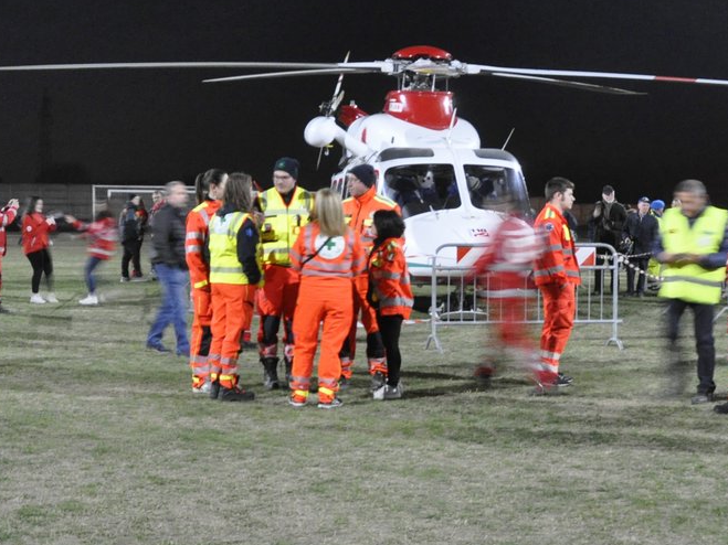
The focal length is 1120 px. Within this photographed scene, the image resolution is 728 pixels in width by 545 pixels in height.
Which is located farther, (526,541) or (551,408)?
(551,408)

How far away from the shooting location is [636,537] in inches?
229

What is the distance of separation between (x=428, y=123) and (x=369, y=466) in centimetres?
951

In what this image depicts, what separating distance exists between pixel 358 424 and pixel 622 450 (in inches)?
82.2

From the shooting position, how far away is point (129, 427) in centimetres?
865

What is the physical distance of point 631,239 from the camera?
2239cm

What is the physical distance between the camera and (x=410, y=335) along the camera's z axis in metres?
14.8

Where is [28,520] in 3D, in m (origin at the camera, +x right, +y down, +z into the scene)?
(-1.82, 1.35, 6.03)

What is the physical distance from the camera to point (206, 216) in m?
10.2

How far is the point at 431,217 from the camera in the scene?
15369mm

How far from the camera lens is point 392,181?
15590mm

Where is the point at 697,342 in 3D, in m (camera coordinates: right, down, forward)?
(2.87, 0.60, 9.75)

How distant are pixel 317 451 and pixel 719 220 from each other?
4111 mm

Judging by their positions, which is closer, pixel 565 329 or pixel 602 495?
pixel 602 495

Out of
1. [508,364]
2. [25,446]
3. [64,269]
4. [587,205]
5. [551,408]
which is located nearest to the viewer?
[25,446]

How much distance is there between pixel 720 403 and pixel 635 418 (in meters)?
1.01

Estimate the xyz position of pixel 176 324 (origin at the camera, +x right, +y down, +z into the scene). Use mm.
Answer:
(-2083, 579, 12294)

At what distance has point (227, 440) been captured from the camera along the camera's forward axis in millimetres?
8180

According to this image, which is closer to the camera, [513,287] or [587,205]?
[513,287]

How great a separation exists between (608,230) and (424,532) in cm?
1797

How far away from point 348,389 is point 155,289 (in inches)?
397

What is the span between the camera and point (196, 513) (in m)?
6.19

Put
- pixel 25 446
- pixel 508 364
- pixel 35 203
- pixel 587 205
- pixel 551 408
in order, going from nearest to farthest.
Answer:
pixel 25 446, pixel 551 408, pixel 508 364, pixel 35 203, pixel 587 205
